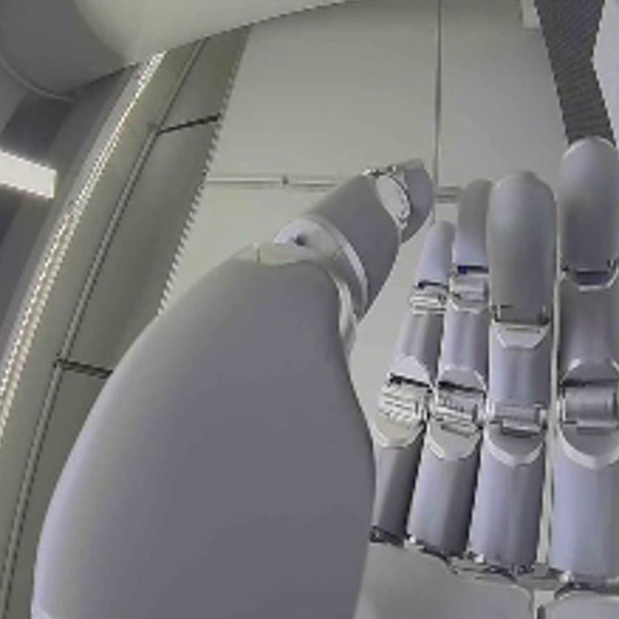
Where along the depth axis is the spot at pixel (29, 532), counting from the camera in feet? No need to be exact. Answer: 4
Distance of the spot at pixel (29, 532) relative to the spot at pixel (60, 368) in feet? No need to be exact. Answer: 2
Estimate the real-world distance between the spot at pixel (173, 72) and the spot at pixel (617, 131). [feet] No need to be exact. Answer: 8
In three-dimensional space, how far apart are the spot at pixel (513, 100) and the spot at pixel (46, 470) in feet? No need to be exact. Answer: 7
Guess how far the spot at pixel (46, 470) is from the lens. [feet] No need to be exact. Answer: 4
